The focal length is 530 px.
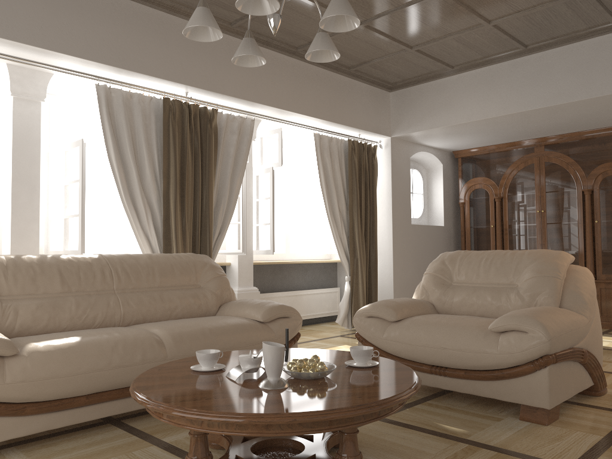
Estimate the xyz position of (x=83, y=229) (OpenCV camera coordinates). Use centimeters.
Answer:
(-173, 0, 411)

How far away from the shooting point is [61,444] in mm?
2494

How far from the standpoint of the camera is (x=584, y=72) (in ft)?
16.2

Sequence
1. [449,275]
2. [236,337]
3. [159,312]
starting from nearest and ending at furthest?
[236,337] < [159,312] < [449,275]

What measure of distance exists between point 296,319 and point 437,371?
3.20 feet

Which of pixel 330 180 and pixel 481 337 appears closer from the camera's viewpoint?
pixel 481 337

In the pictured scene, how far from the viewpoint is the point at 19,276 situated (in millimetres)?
2942

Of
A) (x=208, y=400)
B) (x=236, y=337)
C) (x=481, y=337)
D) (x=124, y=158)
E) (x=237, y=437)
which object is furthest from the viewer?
(x=124, y=158)

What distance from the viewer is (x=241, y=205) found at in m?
5.25

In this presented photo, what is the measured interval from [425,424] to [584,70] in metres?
3.88

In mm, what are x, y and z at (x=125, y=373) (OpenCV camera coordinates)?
(-907, 723, 2667)

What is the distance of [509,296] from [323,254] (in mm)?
3813

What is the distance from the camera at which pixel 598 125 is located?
5976 millimetres

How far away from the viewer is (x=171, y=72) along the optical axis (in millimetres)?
4329

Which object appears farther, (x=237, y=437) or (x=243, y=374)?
(x=237, y=437)

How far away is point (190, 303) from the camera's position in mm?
3569

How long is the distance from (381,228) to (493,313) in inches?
126

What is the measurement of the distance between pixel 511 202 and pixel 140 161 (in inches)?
188

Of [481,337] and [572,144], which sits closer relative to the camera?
[481,337]

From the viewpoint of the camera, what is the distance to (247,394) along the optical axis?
187 cm

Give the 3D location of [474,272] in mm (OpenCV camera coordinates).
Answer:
(1154, 293, 3636)

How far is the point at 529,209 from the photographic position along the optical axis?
671cm

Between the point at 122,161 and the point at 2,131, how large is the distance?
0.99 metres
